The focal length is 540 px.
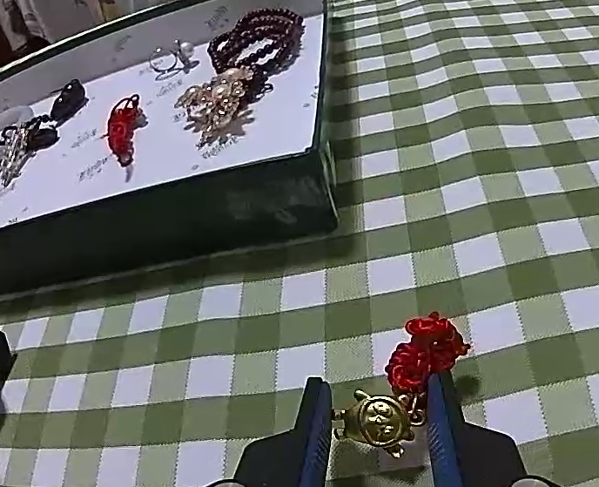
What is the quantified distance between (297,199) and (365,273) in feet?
0.109

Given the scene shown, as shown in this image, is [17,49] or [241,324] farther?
[17,49]

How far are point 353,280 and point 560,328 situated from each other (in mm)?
67

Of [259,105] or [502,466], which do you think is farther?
[259,105]

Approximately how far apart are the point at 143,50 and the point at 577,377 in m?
0.339

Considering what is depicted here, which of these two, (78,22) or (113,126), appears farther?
(78,22)

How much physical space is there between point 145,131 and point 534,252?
21.0cm

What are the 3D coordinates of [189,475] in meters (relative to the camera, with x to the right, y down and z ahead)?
(-0.033, 0.065, 0.139)

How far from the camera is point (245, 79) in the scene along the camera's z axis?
26.1 cm

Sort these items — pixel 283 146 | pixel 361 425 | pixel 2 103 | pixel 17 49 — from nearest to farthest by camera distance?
pixel 361 425
pixel 283 146
pixel 2 103
pixel 17 49

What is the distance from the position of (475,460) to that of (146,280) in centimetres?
14.9

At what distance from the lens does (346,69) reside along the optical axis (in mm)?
270

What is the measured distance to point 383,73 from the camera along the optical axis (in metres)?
0.258

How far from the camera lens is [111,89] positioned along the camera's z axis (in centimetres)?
33.9

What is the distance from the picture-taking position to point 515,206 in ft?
0.567

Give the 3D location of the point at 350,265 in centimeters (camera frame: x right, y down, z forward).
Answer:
(1.7, 0.7, 17.6)

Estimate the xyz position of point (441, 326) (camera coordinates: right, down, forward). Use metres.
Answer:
(0.033, 0.019, 0.122)

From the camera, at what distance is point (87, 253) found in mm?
199

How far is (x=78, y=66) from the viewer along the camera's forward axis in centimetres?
35.9

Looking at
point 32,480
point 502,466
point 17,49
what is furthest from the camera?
point 17,49

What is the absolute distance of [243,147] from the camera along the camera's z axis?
0.785ft

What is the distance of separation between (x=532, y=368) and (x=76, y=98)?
32.2cm

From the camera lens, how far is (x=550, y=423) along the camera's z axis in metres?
0.119
